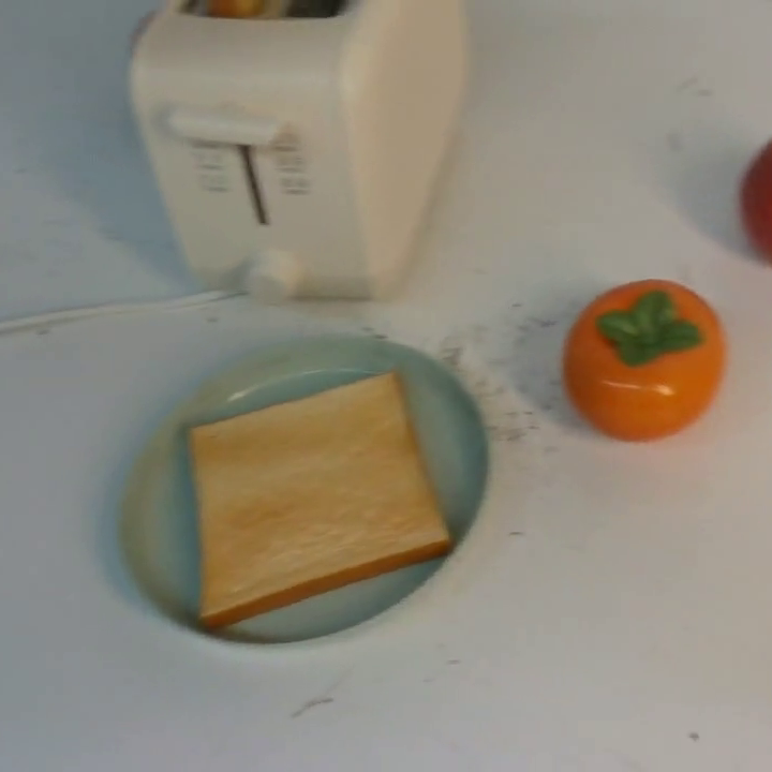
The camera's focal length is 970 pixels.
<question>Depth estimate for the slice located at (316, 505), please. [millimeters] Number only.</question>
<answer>460</answer>
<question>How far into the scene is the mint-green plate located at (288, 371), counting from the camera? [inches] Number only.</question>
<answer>21.6</answer>
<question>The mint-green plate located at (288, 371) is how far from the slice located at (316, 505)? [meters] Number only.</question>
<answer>0.115</answer>
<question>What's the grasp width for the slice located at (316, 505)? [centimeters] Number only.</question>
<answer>10.9</answer>
